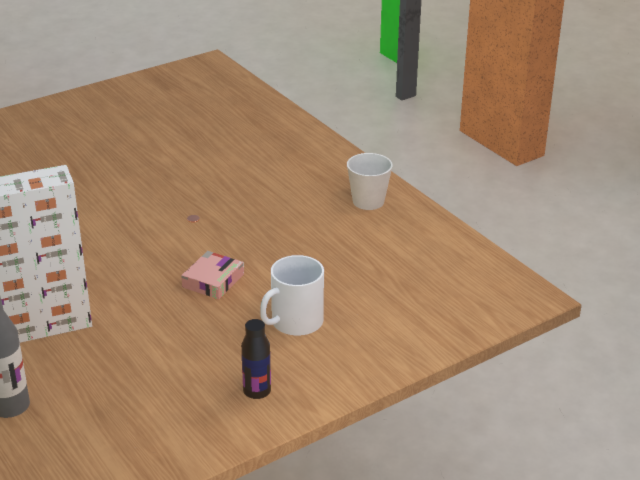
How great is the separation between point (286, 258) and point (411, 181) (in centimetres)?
179.3

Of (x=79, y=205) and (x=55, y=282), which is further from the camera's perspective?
(x=79, y=205)

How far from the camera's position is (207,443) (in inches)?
68.99

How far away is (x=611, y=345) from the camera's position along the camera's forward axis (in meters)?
3.049

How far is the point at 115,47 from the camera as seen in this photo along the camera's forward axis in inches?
178.42

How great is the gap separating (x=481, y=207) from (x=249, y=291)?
5.445 ft

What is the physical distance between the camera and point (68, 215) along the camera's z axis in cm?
185.1

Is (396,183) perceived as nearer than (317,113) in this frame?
Yes

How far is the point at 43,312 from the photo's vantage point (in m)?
1.930

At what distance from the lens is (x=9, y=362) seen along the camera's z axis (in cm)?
174.4

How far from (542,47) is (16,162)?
179.7 cm

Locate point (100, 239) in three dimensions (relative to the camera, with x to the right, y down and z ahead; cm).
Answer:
(-40.8, -0.1, 219.8)

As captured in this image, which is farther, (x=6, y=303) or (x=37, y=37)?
(x=37, y=37)

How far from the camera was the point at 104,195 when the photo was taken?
232.7 centimetres

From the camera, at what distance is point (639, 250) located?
11.184 ft

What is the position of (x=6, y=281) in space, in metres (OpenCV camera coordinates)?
(-0.497, 0.066, 1.874)

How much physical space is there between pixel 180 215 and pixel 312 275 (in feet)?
1.286
